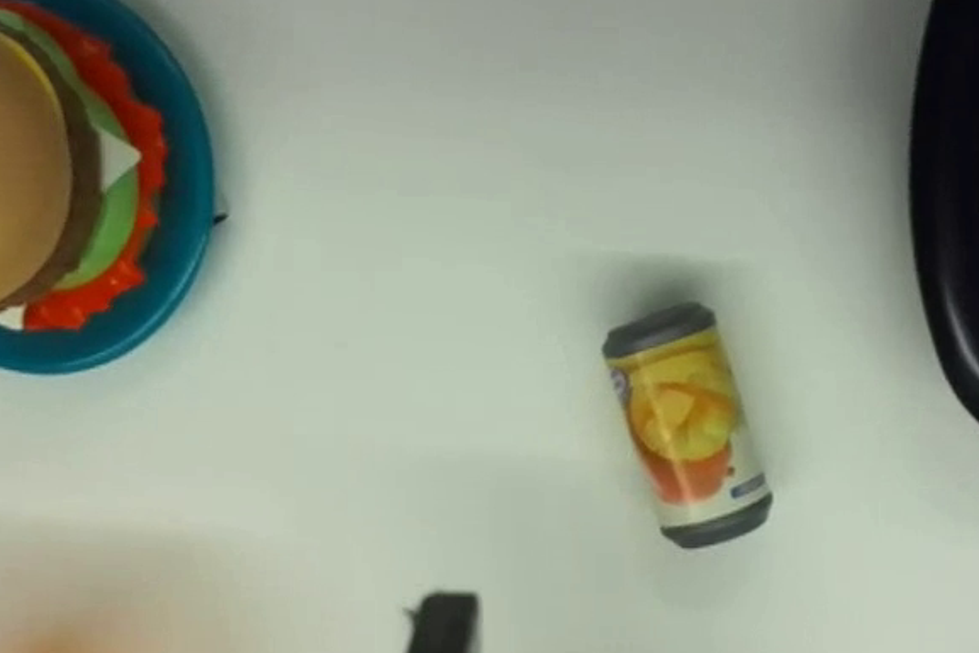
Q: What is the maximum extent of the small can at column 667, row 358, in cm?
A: 5.4cm
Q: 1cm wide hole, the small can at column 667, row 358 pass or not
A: nope
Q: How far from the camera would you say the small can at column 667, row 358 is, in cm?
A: 27.9cm
